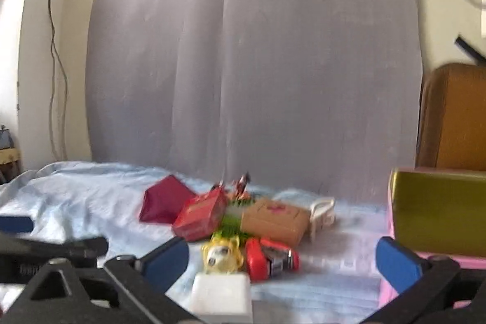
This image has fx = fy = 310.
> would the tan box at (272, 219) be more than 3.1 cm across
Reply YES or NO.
YES
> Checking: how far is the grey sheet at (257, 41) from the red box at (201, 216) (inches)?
~12.8 in
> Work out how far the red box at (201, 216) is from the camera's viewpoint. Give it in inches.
~13.4 in
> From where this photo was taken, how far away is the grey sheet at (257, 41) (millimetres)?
~504 mm
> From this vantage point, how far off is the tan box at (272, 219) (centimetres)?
~32.4 cm
